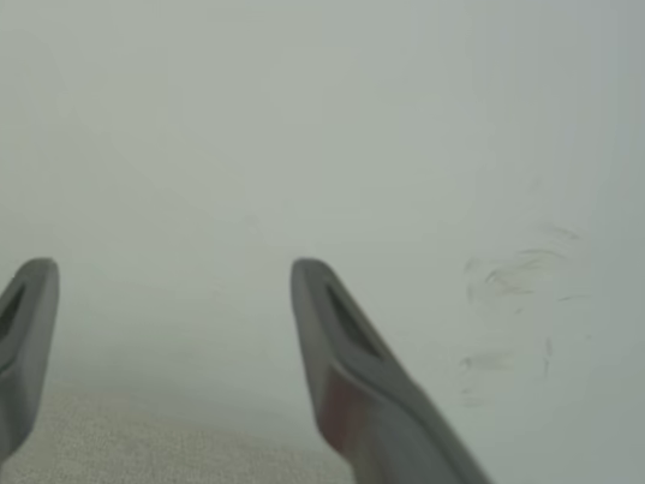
Say whether the surface at (579, 178) sits closer to the lens than the surface at (260, 77) does.
Options: No | Yes
-> No
camera to the surface at (506, 71) distance pls
Options: 50.5 cm | 220.3 cm | 105.5 cm | 24.2 cm
-> 50.5 cm
Give the depth of the surface at (622, 120) relative to the camera.
Options: 53.5 cm | 101.8 cm
-> 53.5 cm
how far is it the surface at (55, 162) to the surface at (22, 189)
Options: 4.3 cm | 2.5 cm | 7.5 cm | 1.4 cm
-> 4.3 cm
Would the surface at (22, 189) be more than 70 cm from the camera in this shot?
Options: No | Yes
-> No
